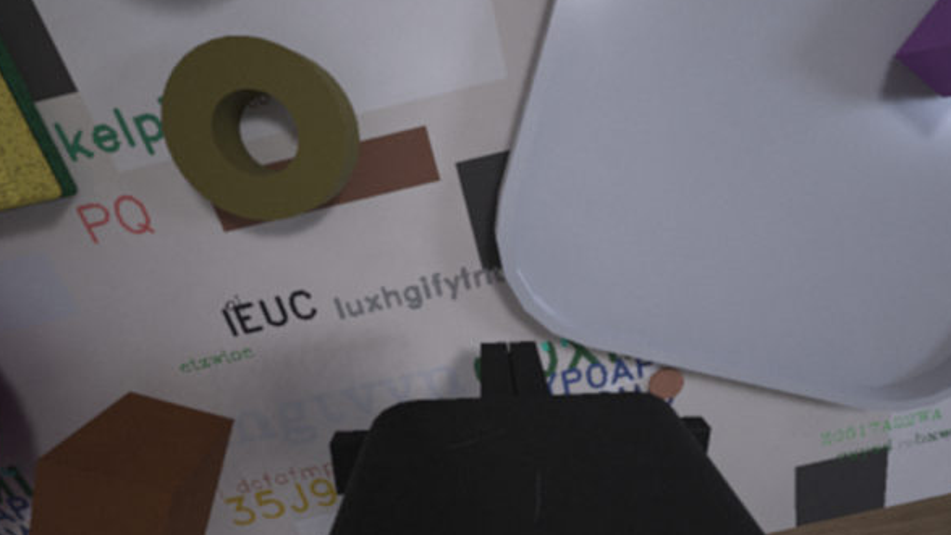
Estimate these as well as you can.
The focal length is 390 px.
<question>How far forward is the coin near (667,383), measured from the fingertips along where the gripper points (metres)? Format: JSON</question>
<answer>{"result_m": 0.030}</answer>
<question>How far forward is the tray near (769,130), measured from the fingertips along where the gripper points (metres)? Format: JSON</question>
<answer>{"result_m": 0.027}</answer>
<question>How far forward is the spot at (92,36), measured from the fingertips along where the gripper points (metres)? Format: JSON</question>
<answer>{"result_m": 0.028}</answer>
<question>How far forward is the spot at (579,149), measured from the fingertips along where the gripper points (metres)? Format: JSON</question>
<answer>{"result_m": 0.027}</answer>
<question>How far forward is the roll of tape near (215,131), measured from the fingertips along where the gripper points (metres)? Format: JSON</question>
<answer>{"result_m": 0.012}</answer>
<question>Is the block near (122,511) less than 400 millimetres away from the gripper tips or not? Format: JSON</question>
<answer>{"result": true}</answer>
